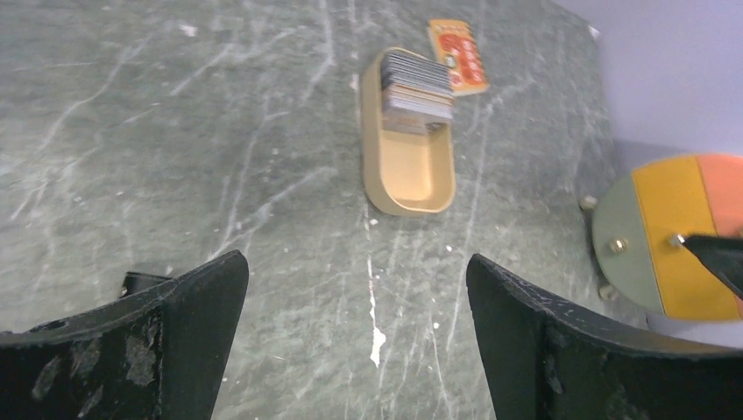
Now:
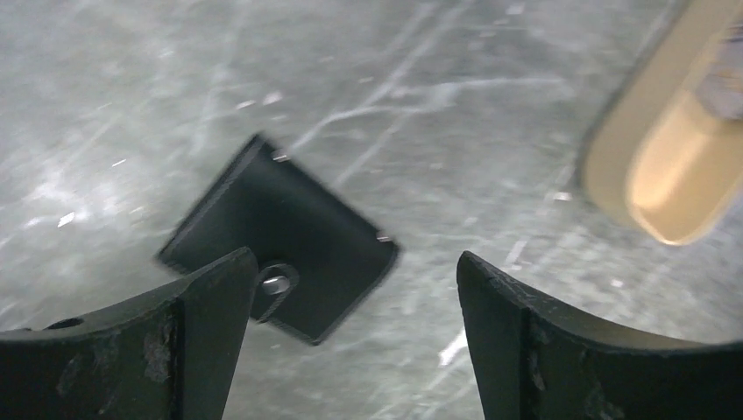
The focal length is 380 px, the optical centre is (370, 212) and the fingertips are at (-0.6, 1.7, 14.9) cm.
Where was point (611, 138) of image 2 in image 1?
[370, 179]
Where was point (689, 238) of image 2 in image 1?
[452, 199]
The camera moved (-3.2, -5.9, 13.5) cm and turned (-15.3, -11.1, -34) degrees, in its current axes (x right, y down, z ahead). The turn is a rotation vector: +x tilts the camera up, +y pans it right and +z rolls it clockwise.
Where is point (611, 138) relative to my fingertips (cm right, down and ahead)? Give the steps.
Same point in image 1: (370, 179)
Lens distortion: small
With the camera's turn undone = (370, 179) rotated by (15.3, 11.1, 34) degrees = (494, 104)
Shift in x = 494 − 611 = -117 px
Pixels from centre = 494 − 370 = 124 px
Depth = (focal length × move right − pixels from centre × move ahead) / shift = (380 × (-3.2) − 124 × 13.5) / (-117) = (-1216 − 1674) / (-117) = -2890 / (-117) = 24.7 cm
Right of the camera ≈ 15.9 cm
Down from the camera ≈ -4.9 cm
From the fingertips = (right, down, depth) − fingertips = (15.9, -4.9, 24.7) − (-0.6, 1.7, 14.9) = (16.5, -6.6, 9.8) cm
Between the fingers? no
